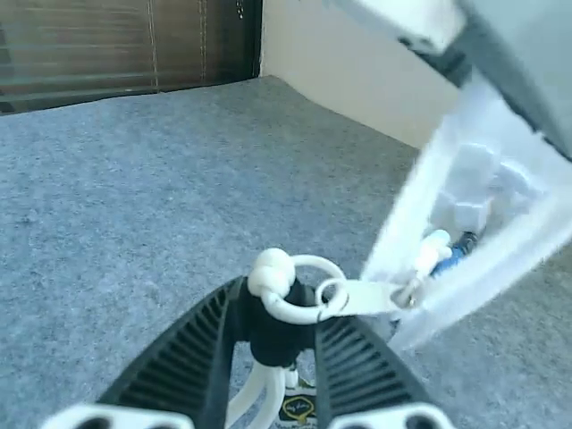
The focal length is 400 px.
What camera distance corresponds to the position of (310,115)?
0.628 m

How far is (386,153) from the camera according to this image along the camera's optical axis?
531mm

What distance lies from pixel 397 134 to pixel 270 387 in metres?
0.501

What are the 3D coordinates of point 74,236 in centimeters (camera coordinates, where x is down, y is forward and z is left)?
(1.8, 33.9, 18.6)

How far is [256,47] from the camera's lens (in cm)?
74.4

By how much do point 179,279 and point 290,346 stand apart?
8.28 inches

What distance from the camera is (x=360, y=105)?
609 mm

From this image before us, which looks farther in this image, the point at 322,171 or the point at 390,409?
the point at 322,171

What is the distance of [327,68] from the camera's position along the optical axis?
25.12 inches

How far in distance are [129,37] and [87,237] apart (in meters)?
0.423

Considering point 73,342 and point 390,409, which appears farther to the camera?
point 73,342

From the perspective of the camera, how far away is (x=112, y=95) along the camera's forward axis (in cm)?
66.0

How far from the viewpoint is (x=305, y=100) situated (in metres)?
0.685

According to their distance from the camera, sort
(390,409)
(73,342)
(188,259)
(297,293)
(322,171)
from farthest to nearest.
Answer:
(322,171), (188,259), (73,342), (297,293), (390,409)

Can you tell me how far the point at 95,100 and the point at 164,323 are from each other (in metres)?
0.514

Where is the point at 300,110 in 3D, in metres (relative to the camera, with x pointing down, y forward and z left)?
(-0.167, 0.644, -0.007)

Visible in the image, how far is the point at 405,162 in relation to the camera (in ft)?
1.687

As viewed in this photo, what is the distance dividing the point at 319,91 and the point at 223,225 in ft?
1.253

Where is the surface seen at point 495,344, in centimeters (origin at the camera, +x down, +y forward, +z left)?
(8.9, 27.9, -13.8)

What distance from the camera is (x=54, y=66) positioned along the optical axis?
596 millimetres

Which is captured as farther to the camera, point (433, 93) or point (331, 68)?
point (331, 68)

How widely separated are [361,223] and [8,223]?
313 mm

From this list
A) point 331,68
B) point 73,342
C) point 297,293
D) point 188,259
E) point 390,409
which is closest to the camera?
point 390,409
